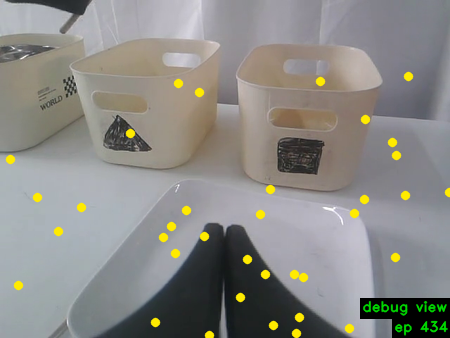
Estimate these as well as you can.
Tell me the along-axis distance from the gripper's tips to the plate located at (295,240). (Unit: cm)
21.4 cm
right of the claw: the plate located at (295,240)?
Yep
